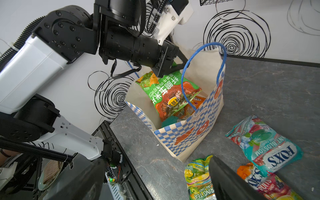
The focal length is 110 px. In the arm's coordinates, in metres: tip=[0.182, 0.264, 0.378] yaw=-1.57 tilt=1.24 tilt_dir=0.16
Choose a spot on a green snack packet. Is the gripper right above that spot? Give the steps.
Green snack packet: at (169, 93)
Spot straight below the gripper: (205, 193)
Error right in the image ≈ -0.007 m
Error up in the image ≈ 0.164 m
Image right, in the arm's axes = (cos(yaw), sin(yaw)) = (cos(-1.57), sin(-1.57)) = (0.001, -1.000)
Image up, in the arm's axes = (-sin(yaw), cos(yaw)) = (1.000, 0.001)
Move = error right * image right + error up * image up = -0.007 * (0.001, -1.000) + 0.164 * (1.000, 0.001) = (0.164, 0.007) m
Goal = tip + move = (0.182, 0.264) + (0.164, 0.007) = (0.346, 0.271) m
Distance to move = sqrt(0.164^2 + 0.007^2) = 0.164 m
Lined up (within 0.02 m)? 0.164 >= 0.02, so no
